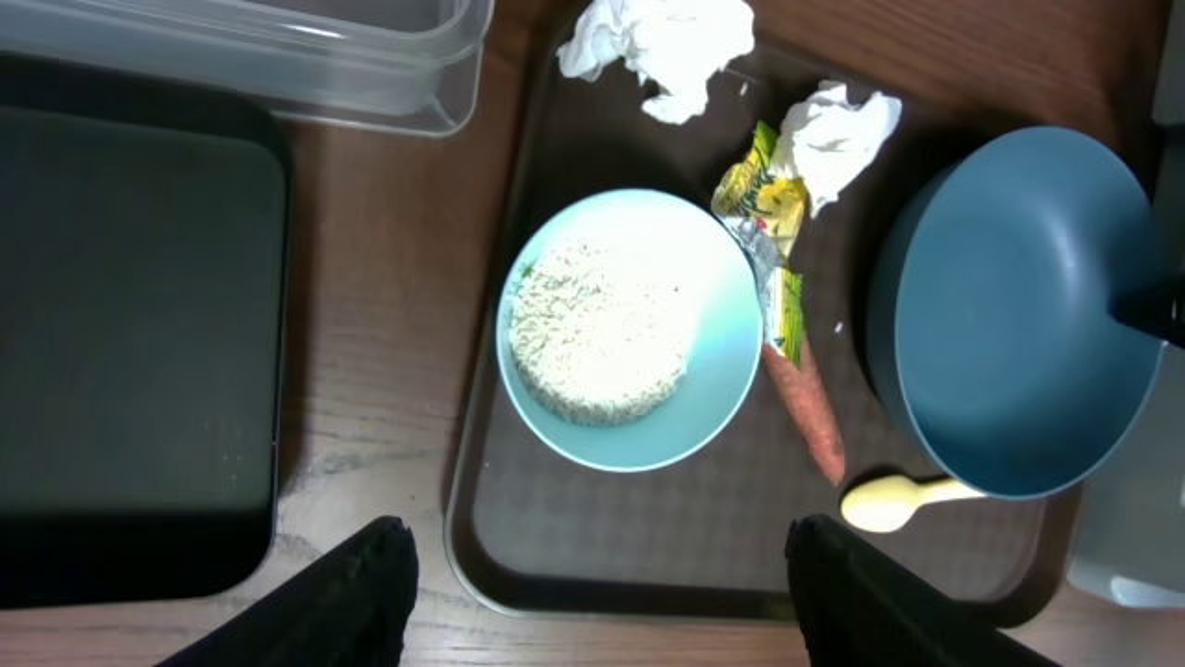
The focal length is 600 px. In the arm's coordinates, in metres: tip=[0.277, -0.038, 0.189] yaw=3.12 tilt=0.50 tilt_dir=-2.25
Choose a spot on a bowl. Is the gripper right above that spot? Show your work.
Bowl: pixel (639, 445)
Where the gripper would land: (461, 380)
Offset right in the image ≈ 0.076 m
Offset up in the image ≈ -0.028 m
Image right, in the arm's axes = (cos(yaw), sin(yaw)) = (cos(3.12), sin(3.12)) = (-1.000, 0.022)
Image up, in the arm's axes = (-sin(yaw), cos(yaw)) = (-0.022, -1.000)
Move = offset right × image right + offset up × image up = 0.076 × (-1.000, 0.022) + (-0.028) × (-0.022, -1.000) = (-0.075, 0.030) m
New position = tip + move = (0.277, -0.038) + (-0.075, 0.030) = (0.202, -0.008) m
Distance to move = √((-0.075)² + 0.030²) = 0.081 m
Lined up (within 0.02 m)? 0.081 ≥ 0.02, so no
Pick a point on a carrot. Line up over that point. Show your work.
Carrot: pixel (797, 380)
Where the gripper would land: (461, 380)
Offset right in the image ≈ 0.166 m
Offset up in the image ≈ -0.003 m
Image right, in the arm's axes = (cos(yaw), sin(yaw)) = (cos(3.12), sin(3.12)) = (-1.000, 0.022)
Image up, in the arm's axes = (-sin(yaw), cos(yaw)) = (-0.022, -1.000)
Move = offset right × image right + offset up × image up = 0.166 × (-1.000, 0.022) + (-0.003) × (-0.022, -1.000) = (-0.166, 0.007) m
New position = tip + move = (0.277, -0.038) + (-0.166, 0.007) = (0.111, -0.031) m
Distance to move = √((-0.166)² + 0.007²) = 0.166 m
Lined up already (within 0.02 m)? 0.166 ≥ 0.02, so no
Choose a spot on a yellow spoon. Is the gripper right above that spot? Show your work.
Yellow spoon: pixel (878, 506)
Where the gripper would land: (461, 380)
Offset right in the image ≈ 0.237 m
Offset up in the image ≈ -0.082 m
Image right, in the arm's axes = (cos(yaw), sin(yaw)) = (cos(3.12), sin(3.12)) = (-1.000, 0.022)
Image up, in the arm's axes = (-sin(yaw), cos(yaw)) = (-0.022, -1.000)
Move = offset right × image right + offset up × image up = 0.237 × (-1.000, 0.022) + (-0.082) × (-0.022, -1.000) = (-0.235, 0.087) m
New position = tip + move = (0.277, -0.038) + (-0.235, 0.087) = (0.042, 0.049) m
Distance to move = √((-0.235)² + 0.087²) = 0.251 m
Lined up (within 0.02 m)? 0.251 ≥ 0.02, so no
